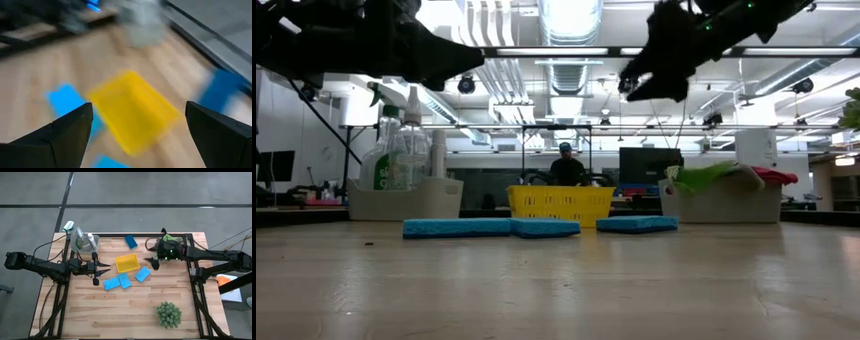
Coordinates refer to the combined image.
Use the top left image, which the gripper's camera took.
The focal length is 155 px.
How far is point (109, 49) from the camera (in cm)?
50.2
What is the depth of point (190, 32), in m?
0.48
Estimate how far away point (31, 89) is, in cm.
43.0
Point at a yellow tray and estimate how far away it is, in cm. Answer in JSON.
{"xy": [133, 109], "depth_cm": 34.7}
